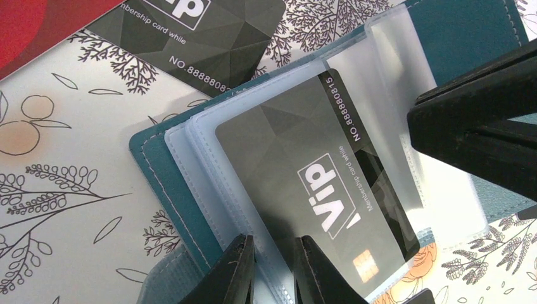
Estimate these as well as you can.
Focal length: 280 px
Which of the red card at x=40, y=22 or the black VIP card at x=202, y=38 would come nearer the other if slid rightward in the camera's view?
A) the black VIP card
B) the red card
B
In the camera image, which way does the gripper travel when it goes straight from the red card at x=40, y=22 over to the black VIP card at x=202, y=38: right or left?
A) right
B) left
A
